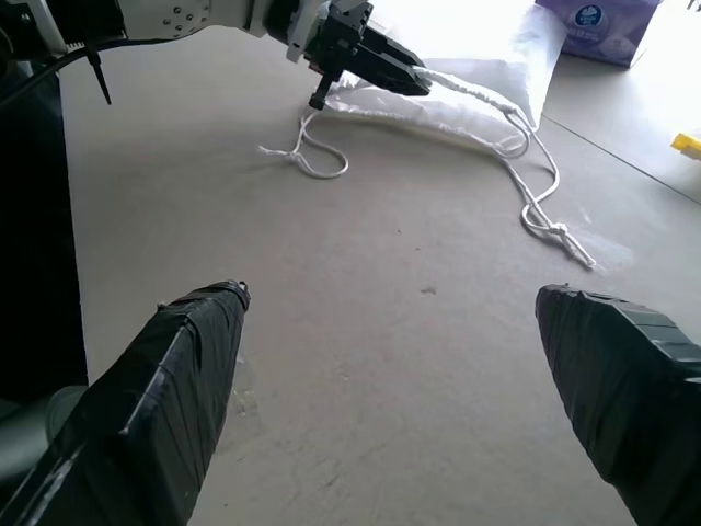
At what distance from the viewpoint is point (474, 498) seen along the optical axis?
7.10 inches

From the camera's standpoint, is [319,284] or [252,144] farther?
[252,144]

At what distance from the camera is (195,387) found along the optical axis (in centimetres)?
7.1

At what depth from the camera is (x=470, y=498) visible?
0.180 metres

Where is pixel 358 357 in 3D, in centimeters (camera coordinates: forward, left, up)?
(23.1, -0.9, -5.1)

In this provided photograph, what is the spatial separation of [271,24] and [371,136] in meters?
0.122

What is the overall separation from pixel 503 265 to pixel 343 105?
0.693 ft

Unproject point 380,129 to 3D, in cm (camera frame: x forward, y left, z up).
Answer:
(39.2, -3.5, 11.9)

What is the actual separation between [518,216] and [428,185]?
0.070 meters

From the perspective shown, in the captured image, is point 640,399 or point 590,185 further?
point 590,185

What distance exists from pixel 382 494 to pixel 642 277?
20.3 centimetres

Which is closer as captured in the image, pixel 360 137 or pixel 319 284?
pixel 319 284

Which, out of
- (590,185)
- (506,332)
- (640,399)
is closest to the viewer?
(640,399)

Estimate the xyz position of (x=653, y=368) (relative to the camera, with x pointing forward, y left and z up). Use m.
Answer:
(0.064, -0.047, -0.016)

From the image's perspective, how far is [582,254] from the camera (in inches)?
10.89

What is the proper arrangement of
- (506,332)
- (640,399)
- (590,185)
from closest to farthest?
(640,399)
(506,332)
(590,185)

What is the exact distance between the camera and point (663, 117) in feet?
1.289

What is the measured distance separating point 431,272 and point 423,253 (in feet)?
0.057

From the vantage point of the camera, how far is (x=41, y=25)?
0.914 feet

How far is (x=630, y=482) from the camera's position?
0.069 metres

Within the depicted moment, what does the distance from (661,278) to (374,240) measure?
0.177 m

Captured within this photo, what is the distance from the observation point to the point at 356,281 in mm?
269

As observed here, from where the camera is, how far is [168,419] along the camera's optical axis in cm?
6.2
